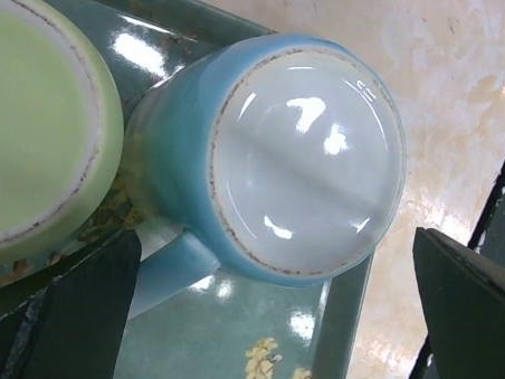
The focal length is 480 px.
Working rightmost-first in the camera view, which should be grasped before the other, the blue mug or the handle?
the blue mug
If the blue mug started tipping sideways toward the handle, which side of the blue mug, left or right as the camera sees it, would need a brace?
left
